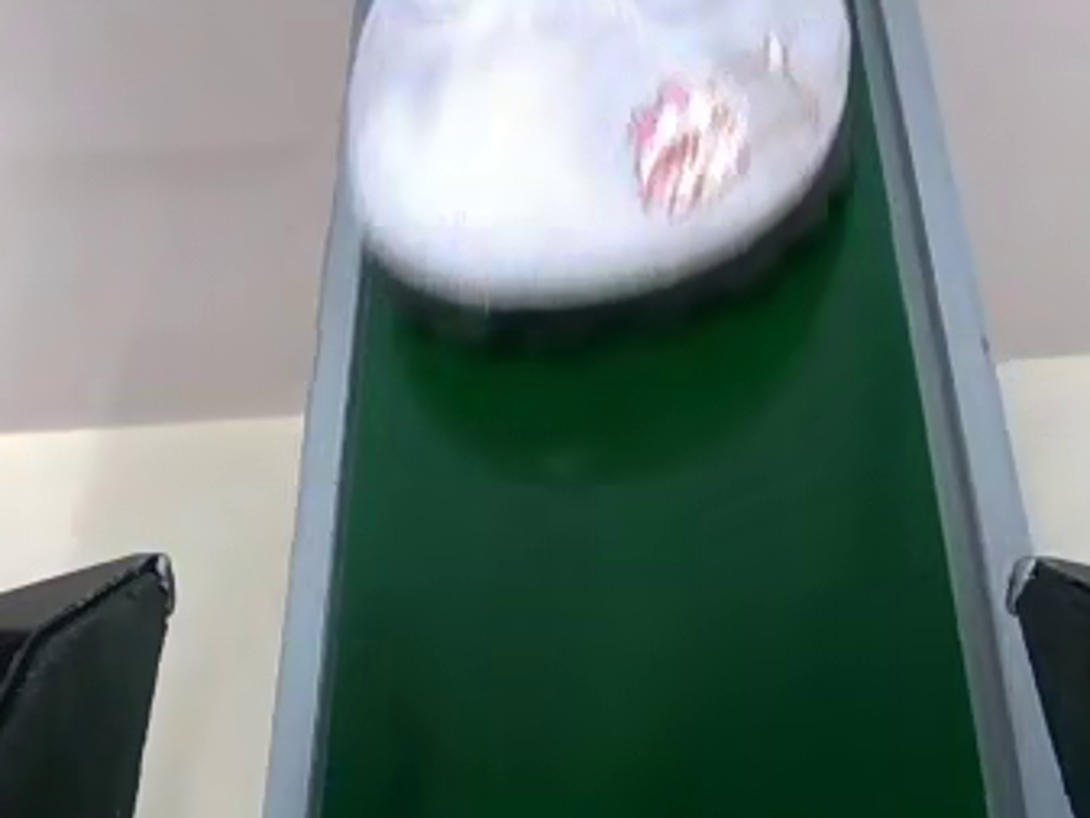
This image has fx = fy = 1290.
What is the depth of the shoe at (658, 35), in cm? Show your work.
True size ≈ 6.6 cm
Edge pixels: (363, 35), (849, 35)
Size in pixels = 849 - 363 = 486 px
Distance = focal length · true size / size in pixels = 1290 · 6.6 / 486 = 17.5 cm
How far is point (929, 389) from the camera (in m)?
0.162
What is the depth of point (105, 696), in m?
0.089
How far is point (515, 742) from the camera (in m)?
0.149
